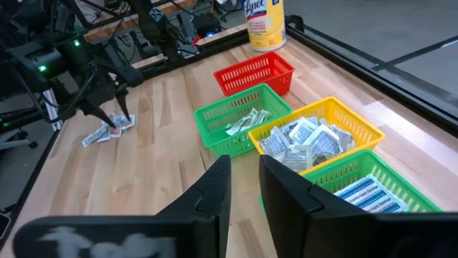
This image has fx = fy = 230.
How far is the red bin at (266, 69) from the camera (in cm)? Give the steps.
Actual size: about 17.6 cm
Opposite edges: (214, 74), (292, 73)
Size in pixels = sqrt((292 - 214)^2 + (74 - 73)^2) = 78 px
Depth = focal length * actual size / size in pixels = 230 * 17.6 / 78 = 51.9 cm
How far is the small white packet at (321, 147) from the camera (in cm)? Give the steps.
Actual size: about 4.2 cm
Opposite edges: (313, 155), (335, 134)
Size in pixels = sqrt((335 - 313)^2 + (155 - 134)^2) = 30 px
Depth = focal length * actual size / size in pixels = 230 * 4.2 / 30 = 32.2 cm
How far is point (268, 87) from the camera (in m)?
0.439
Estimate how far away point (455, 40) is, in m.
1.898
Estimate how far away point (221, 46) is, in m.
0.754
